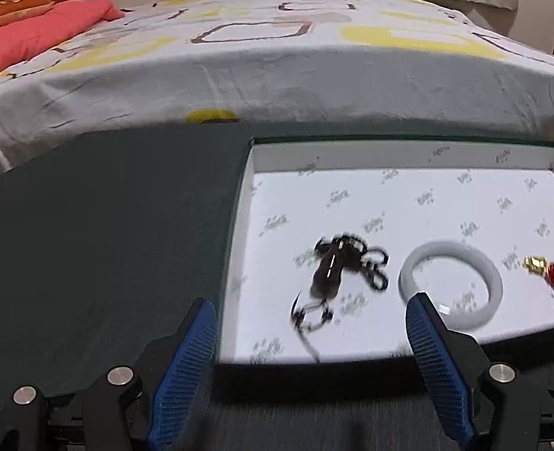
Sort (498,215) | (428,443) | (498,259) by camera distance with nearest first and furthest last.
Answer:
(428,443) < (498,259) < (498,215)

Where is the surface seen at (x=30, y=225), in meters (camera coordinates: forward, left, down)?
(0.298, 0.250, 0.003)

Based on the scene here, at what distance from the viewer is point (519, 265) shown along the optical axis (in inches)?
8.47

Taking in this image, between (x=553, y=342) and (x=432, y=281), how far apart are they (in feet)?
0.294

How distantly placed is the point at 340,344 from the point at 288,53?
0.403m

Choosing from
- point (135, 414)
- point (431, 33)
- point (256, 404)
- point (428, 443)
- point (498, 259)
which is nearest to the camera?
point (135, 414)

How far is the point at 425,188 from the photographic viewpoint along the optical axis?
0.291 meters

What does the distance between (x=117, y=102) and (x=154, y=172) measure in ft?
0.759

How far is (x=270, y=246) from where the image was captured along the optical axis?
0.251 metres

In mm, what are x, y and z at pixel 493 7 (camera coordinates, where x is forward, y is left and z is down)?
(1399, -1141, -1175)

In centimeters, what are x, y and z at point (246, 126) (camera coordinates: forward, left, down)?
(45.5, 4.1, -12.9)

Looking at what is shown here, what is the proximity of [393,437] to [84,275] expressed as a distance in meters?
0.234

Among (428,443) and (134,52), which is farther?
(134,52)

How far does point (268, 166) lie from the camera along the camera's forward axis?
12.62 inches

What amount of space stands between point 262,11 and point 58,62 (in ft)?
1.789

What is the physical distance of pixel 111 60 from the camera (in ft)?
1.717

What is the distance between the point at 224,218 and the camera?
0.287 metres

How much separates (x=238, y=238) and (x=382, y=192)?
0.132 meters

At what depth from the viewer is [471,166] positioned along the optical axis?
0.310 m

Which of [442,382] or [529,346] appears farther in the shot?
[529,346]

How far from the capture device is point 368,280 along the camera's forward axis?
220mm

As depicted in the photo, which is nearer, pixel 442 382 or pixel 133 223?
pixel 442 382

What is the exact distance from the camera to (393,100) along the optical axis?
0.451m
